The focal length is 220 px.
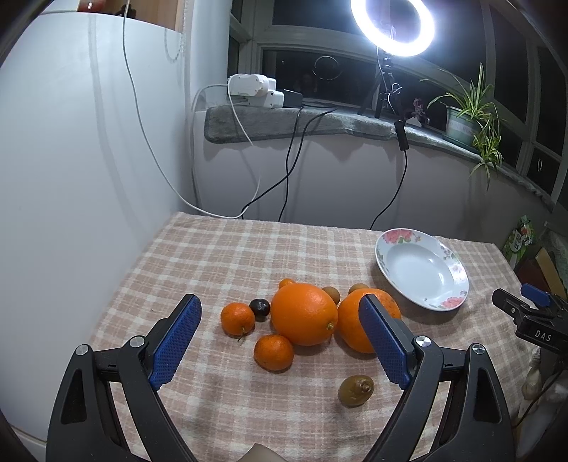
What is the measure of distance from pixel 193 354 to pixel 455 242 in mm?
543

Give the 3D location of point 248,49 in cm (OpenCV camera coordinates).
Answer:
(-16.0, -94.7, 79.6)

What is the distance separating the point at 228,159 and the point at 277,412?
0.489m

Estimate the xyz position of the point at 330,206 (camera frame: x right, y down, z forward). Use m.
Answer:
(0.128, -0.075, 0.542)

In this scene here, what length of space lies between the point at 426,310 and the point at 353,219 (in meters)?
0.344

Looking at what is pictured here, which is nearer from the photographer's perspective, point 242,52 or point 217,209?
point 217,209

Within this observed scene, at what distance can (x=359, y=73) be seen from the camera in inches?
35.44

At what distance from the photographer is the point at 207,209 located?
566mm

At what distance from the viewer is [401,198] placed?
1.668 ft

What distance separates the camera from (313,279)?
0.973ft

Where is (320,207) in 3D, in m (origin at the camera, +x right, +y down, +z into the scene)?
(0.103, -0.074, 0.545)

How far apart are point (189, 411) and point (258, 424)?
66mm

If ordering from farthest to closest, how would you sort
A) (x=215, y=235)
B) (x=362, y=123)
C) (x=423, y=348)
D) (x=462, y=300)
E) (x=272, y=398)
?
(x=362, y=123)
(x=215, y=235)
(x=462, y=300)
(x=272, y=398)
(x=423, y=348)

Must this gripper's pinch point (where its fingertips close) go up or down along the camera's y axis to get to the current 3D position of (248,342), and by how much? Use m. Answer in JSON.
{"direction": "down", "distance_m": 0.081}

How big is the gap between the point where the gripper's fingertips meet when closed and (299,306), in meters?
0.075

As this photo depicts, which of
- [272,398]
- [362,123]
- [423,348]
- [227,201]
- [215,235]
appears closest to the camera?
[423,348]

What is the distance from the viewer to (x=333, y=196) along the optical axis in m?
0.523

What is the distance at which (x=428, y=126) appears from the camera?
0.908m

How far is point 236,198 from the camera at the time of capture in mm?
543

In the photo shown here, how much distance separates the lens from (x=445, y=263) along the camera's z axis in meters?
0.299

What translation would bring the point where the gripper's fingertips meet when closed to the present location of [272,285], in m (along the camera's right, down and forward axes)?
(-0.009, 0.031, 0.156)

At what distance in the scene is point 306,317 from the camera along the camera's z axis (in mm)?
189

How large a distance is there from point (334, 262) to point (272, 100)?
0.348 metres

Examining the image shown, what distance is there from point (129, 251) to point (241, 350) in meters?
0.231

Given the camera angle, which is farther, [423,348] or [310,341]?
[310,341]

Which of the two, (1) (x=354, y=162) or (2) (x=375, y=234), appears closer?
(2) (x=375, y=234)

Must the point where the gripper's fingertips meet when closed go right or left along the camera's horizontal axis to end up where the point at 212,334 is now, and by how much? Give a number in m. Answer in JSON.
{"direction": "left", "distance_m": 0.075}
